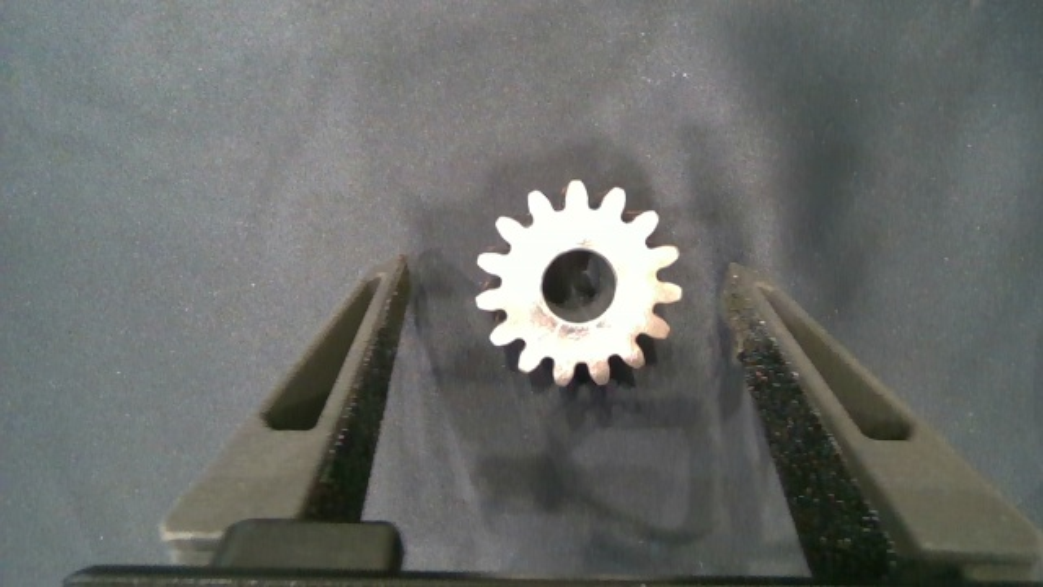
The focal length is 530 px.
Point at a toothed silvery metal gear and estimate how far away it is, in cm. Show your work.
Pixel: (566, 335)
Endpoints: (573, 181), (581, 362)
Size in pixels = √((581 − 573)² + (362 − 181)²) = 181 px
Actual size ≈ 3.8 cm
Distance = focal length × actual size ÷ size in pixels = 530 × 3.8 ÷ 181 = 11.1 cm
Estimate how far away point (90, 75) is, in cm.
12.7
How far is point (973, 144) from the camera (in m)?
0.127
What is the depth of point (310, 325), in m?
0.135
